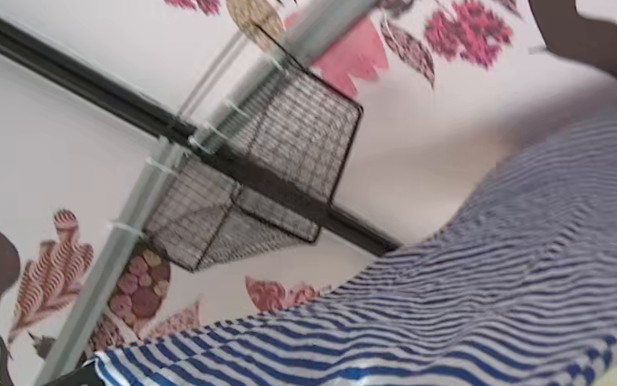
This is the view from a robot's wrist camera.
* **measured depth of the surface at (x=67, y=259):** 79 cm
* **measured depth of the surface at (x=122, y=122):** 85 cm
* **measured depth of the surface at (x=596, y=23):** 39 cm
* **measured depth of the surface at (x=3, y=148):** 79 cm
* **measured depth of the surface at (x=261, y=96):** 66 cm
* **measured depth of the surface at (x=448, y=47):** 50 cm
